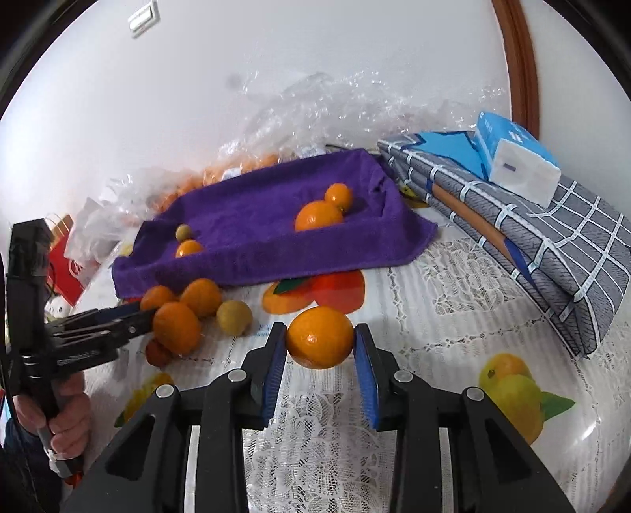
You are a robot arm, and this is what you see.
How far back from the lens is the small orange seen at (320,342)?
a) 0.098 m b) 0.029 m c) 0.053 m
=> a
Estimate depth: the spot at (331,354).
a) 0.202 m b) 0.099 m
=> b
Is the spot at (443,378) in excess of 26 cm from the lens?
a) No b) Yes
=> a
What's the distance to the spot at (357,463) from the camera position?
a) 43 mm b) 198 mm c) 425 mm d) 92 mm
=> d
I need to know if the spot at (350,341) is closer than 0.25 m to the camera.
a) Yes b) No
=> a
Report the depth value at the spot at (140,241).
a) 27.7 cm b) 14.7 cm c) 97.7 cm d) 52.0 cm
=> a
